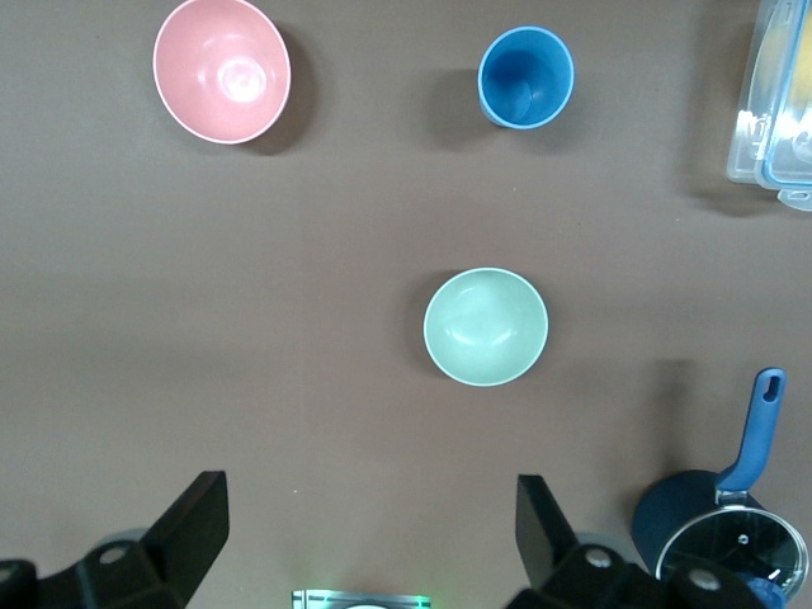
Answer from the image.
How wide is the small pale mint-green bowl from the gripper's point of view? -> Around 0.138 m across.
Where along the depth axis is the small pale mint-green bowl, counting from the camera? -> About 0.581 m.
